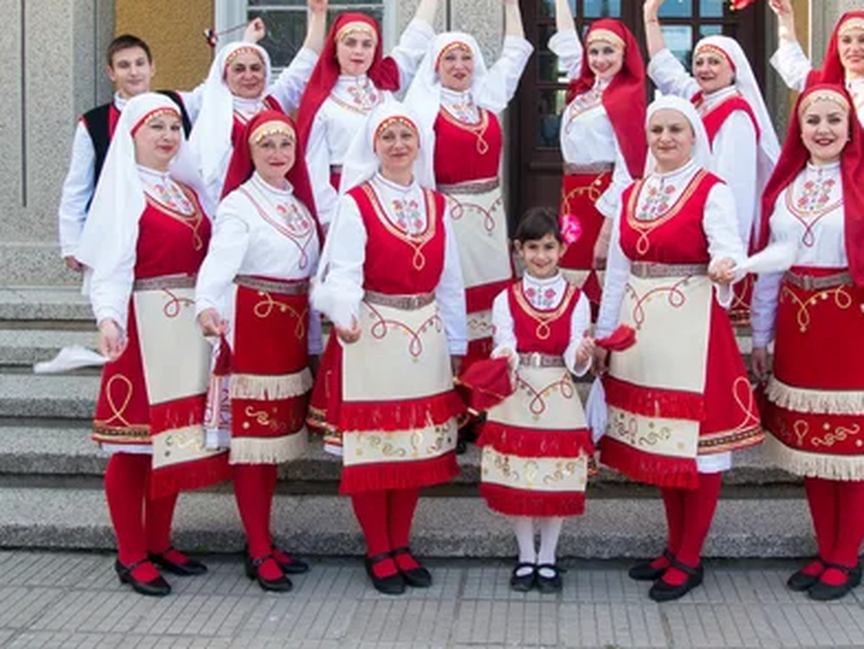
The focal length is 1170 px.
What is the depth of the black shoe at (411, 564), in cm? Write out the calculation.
Opposite edges: (399, 547), (424, 588)
True size parallel to the image plane ≈ 18.6 cm
Apparent size = √((424 - 399)² + (588 - 547)²) = 48 px
Depth = focal length · true size / apparent size = 1170 · 18.6 / 48 = 453.4 cm
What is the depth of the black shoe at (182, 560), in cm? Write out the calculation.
Opposite edges: (153, 553), (202, 575)
True size parallel to the image plane ≈ 21.3 cm
Apparent size = √((202 - 153)² + (575 - 553)²) = 54 px
Depth = focal length · true size / apparent size = 1170 · 21.3 / 54 = 461.5 cm
